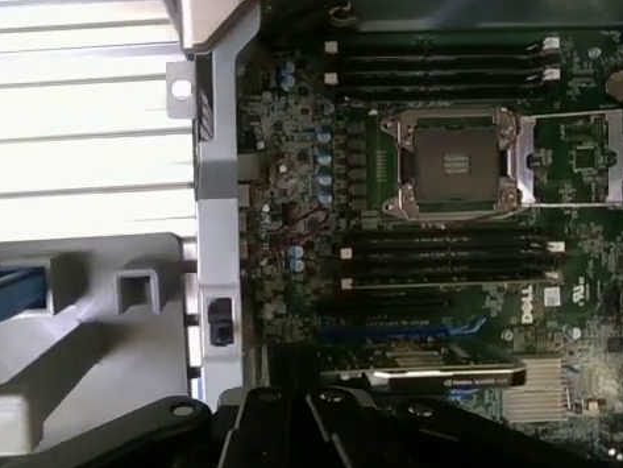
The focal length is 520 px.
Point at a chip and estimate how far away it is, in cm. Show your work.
Position in the image: (456, 160)
Endpoints: (415, 165), (500, 164)
Size in the image = sqrt((500 - 415)^2 + (165 - 164)^2) = 85 px
Actual size ≈ 5.8 cm
Depth = focal length * actual size / size in the image = 520 * 5.8 / 85 = 35.5 cm
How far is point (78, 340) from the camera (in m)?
0.342
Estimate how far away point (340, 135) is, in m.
0.354
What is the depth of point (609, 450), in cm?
36.6
